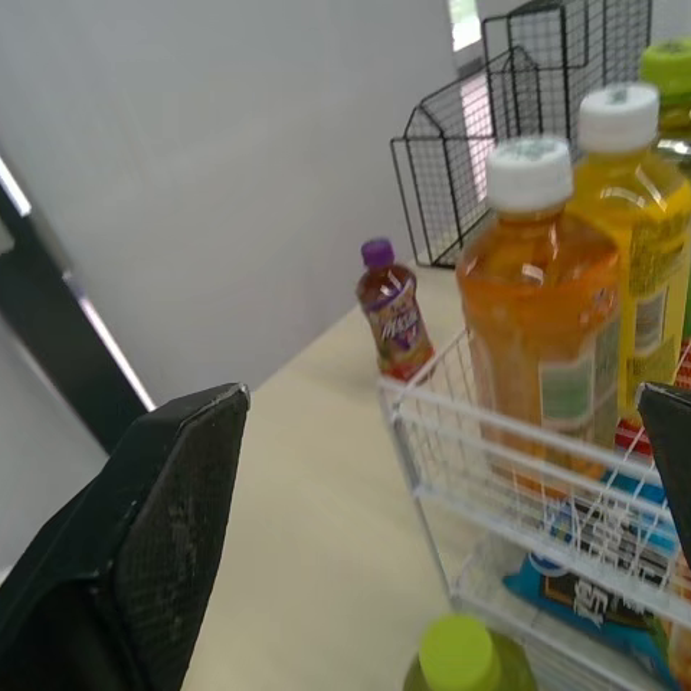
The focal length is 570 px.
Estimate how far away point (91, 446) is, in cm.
71.0
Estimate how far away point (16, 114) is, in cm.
54.7
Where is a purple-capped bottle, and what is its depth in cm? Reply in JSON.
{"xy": [393, 310], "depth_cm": 52.9}
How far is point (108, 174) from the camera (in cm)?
62.9
